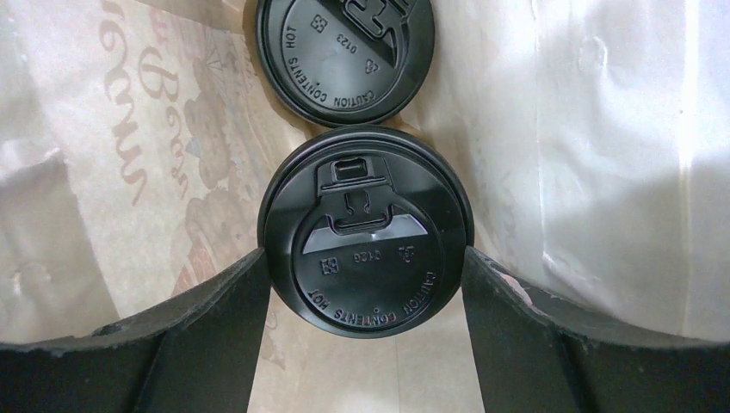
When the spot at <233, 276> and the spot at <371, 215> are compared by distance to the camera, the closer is the spot at <233, 276>.
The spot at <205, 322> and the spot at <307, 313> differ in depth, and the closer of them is the spot at <205, 322>.
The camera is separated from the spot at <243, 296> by 11 cm.
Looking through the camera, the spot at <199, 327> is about 8 cm away.
